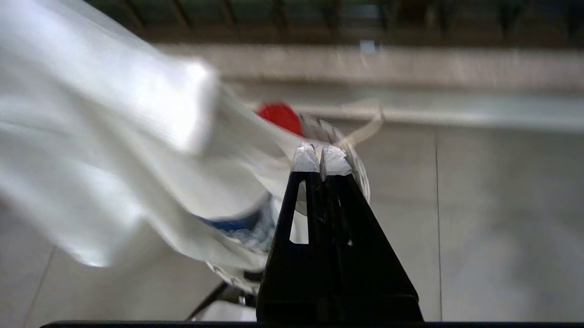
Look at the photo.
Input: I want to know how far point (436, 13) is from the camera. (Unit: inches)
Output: From the lens, point (436, 13) is about 27.1 inches away.
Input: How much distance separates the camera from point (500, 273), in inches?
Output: The camera's distance to point (500, 273) comes out to 30.6 inches.
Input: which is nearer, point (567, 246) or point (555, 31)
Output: Of point (567, 246) and point (555, 31), the camera is closer to point (555, 31).
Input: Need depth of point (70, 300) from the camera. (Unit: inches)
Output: From the viewpoint of this photo, point (70, 300) is 36.1 inches away.
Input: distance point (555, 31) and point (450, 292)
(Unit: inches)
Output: The Euclidean distance from point (555, 31) to point (450, 292) measures 26.0 inches.
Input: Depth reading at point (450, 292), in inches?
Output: The camera's distance to point (450, 292) comes out to 30.7 inches.
